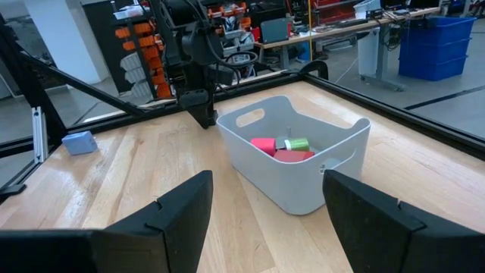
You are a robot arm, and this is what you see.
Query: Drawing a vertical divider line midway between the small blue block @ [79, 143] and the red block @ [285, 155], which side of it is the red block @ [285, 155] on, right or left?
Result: right
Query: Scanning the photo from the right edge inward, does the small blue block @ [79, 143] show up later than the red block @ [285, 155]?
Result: yes
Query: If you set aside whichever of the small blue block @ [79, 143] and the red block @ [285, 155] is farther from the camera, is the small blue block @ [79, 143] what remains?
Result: no
